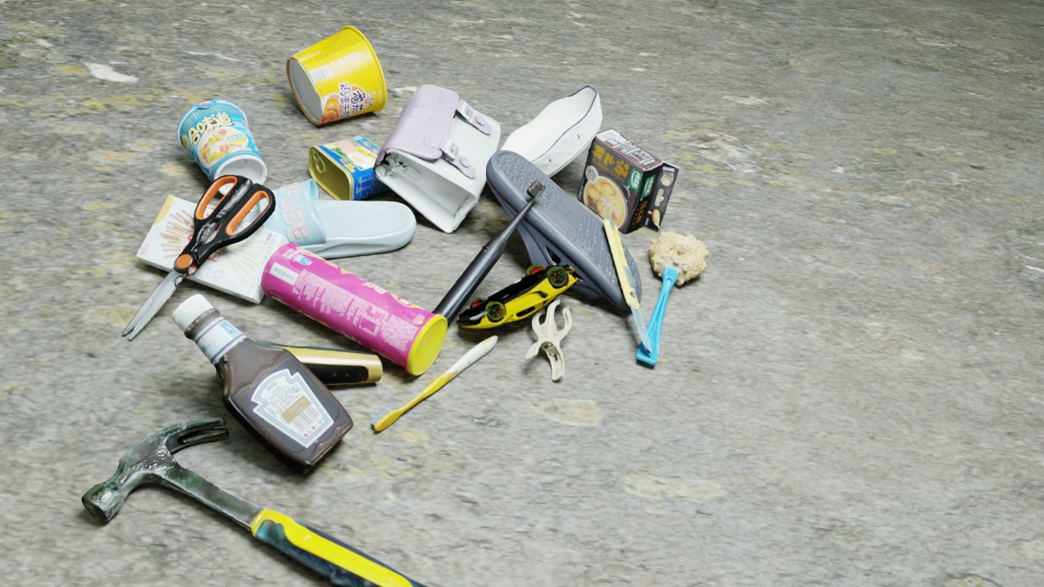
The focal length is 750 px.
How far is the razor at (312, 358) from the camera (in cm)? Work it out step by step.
Opposite edges: (254, 342), (376, 355)
Actual span across the view ≈ 12.8 cm
Apparent span = √((376 - 254)² + (355 - 342)²) = 123 px
Distance from the camera = focal length × actual span / apparent span = 750 × 12.8 / 123 = 78.0 cm
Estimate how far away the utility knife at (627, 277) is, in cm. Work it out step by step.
Opposite edges: (608, 218), (645, 348)
Actual span across the view ≈ 16.8 cm
Apparent span = √((645 - 608)² + (348 - 218)²) = 135 px
Distance from the camera = focal length × actual span / apparent span = 750 × 16.8 / 135 = 93.3 cm
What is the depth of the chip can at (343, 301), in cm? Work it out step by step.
Opposite edges: (265, 265), (439, 352)
Actual span across the view ≈ 21.9 cm
Apparent span = √((439 - 265)² + (352 - 265)²) = 195 px
Distance from the camera = focal length × actual span / apparent span = 750 × 21.9 / 195 = 84.2 cm
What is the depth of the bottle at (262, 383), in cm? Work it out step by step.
Opposite edges: (181, 303), (331, 451)
Actual span across the view ≈ 20.2 cm
Apparent span = √((331 - 181)² + (451 - 303)²) = 211 px
Distance from the camera = focal length × actual span / apparent span = 750 × 20.2 / 211 = 71.8 cm
